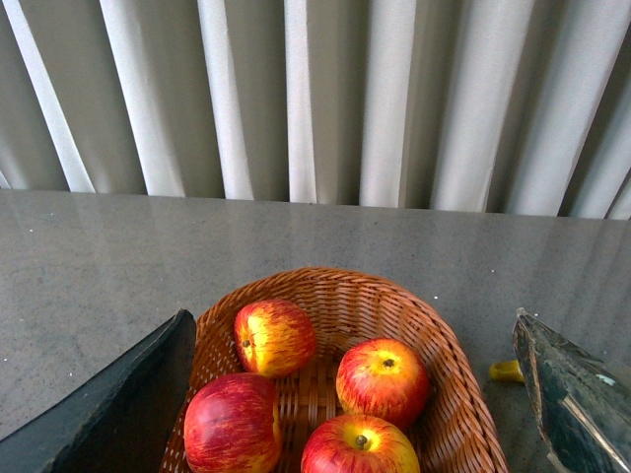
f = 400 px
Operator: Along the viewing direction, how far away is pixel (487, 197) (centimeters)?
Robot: Pixel (487, 197) sits about 66.1 cm away.
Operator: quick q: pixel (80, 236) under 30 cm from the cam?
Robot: No.
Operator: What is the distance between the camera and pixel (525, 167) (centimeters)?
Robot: Depth: 64.0 cm.
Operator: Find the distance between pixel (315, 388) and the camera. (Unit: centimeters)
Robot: It's 34.1 cm away.
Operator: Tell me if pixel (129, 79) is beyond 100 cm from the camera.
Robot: No.
